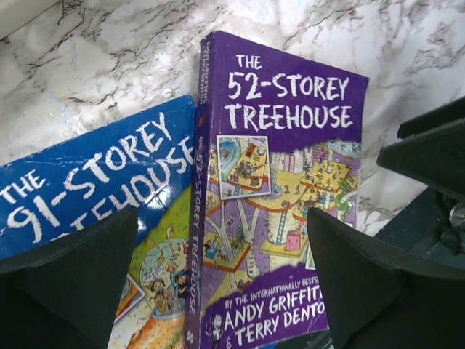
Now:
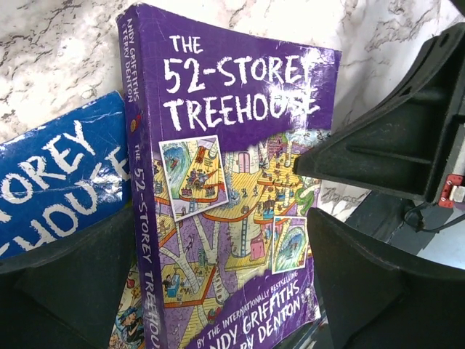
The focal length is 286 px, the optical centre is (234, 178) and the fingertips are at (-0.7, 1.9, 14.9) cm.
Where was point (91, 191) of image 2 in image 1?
[166, 169]
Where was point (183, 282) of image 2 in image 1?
[220, 249]
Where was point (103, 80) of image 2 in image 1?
[181, 85]
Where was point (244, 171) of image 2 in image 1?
[288, 170]
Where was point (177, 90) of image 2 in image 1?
[237, 97]
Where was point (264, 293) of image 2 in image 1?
[295, 283]
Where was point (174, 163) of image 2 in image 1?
[226, 154]
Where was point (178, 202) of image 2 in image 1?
[225, 185]
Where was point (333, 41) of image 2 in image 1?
[373, 65]
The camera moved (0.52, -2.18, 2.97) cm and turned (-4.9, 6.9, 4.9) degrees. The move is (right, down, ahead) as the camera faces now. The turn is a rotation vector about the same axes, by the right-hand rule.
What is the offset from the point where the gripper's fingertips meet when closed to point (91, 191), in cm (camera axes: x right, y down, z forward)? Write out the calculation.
Same point in image 1: (166, 169)
Lens distortion: small
Corrected for the turn = (166, 169) rotated by (4.9, -6.9, -4.9) degrees = (126, 151)
Disparity in y = 151 - 191 = -40 px
Pixels from centre = 151 - 178 = -27 px
Depth = (focal length * move down - pixels from centre * move ahead) / disparity = (286 * (-2.18) - (-27) * 2.97) / (-40) = (-623.48 - (-80.19)) / (-40) = -543.29 / (-40) = 13.6 cm
Right of the camera = (x - centre x) * depth / focal length = (91 - 234) * 13.6 / 286 = -6.8 cm
Down from the camera = (y - centre y) * depth / focal length = (191 - 178) * 13.6 / 286 = 0.6 cm
Offset = (right, down, depth) - fingertips = (-6.8, 0.6, 13.6) - (-0.7, 1.9, 14.9) = (-6.1, -1.3, -1.3) cm
If I closed now, would that point be between the fingertips? no
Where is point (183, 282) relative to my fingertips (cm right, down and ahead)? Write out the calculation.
Same point in image 1: (220, 249)
Lens distortion: small
Corrected for the turn = (220, 249) rotated by (4.9, -6.9, -4.9) degrees = (191, 227)
Disparity in y = 227 - 282 = -55 px
Pixels from centre = 227 - 178 = 49 px
Depth = (focal length * move down - pixels from centre * move ahead) / disparity = (286 * (-2.18) - 49 * 2.97) / (-55) = (-623.48 - 145.53) / (-55) = -769.01 / (-55) = 14.0 cm
Right of the camera = (x - centre x) * depth / focal length = (183 - 234) * 14.0 / 286 = -2.5 cm
Down from the camera = (y - centre y) * depth / focal length = (282 - 178) * 14.0 / 286 = 5.1 cm
Offset = (right, down, depth) - fingertips = (-2.5, 5.1, 14.0) - (-0.7, 1.9, 14.9) = (-1.8, 3.2, -0.9) cm
If I closed now, would that point be between the fingertips? maybe
